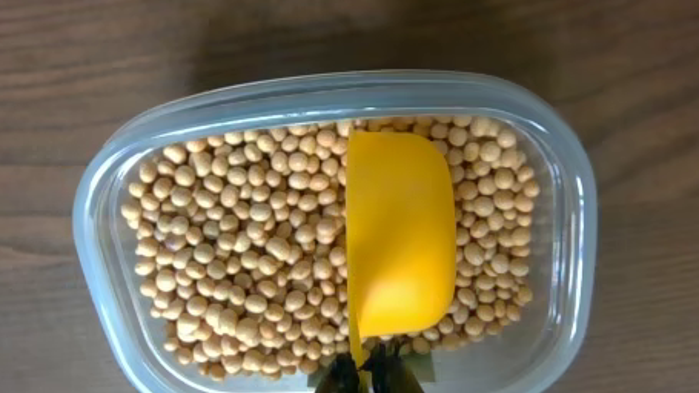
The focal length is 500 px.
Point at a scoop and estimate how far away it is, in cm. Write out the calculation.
Position in the image: (398, 180)
Opposite edges: (398, 134), (402, 332)
Size in the image = sqrt((402 - 398)^2 + (332 - 134)^2) = 198 px
Physical size ≈ 5.6 cm
Depth = focal length * physical size / size in the image = 500 * 5.6 / 198 = 14.1 cm
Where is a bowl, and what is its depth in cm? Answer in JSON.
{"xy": [495, 373], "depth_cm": 17.8}
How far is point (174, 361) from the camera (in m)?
0.182
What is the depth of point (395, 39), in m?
0.200
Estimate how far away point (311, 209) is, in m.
0.166
